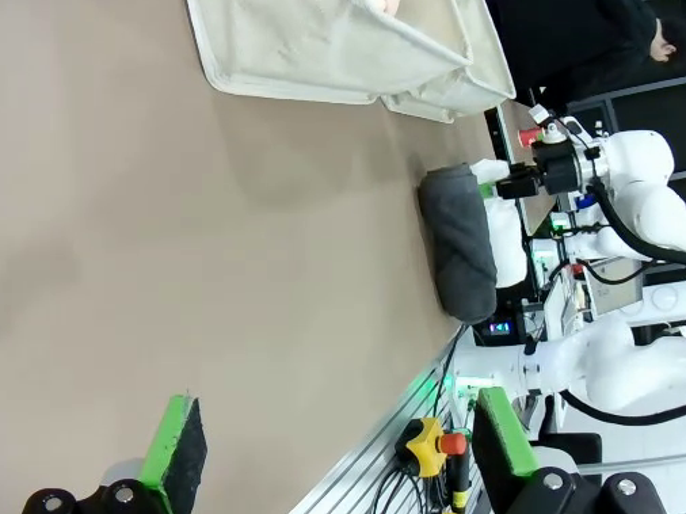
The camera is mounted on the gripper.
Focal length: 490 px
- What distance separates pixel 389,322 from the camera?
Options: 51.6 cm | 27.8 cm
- 51.6 cm
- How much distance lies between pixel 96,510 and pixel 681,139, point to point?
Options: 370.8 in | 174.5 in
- 174.5 in
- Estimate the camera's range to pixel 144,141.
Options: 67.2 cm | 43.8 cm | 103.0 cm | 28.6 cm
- 28.6 cm
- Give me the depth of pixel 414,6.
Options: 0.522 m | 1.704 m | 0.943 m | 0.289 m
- 0.522 m
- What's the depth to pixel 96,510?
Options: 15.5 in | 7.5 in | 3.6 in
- 3.6 in
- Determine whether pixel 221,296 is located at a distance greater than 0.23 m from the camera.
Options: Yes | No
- Yes
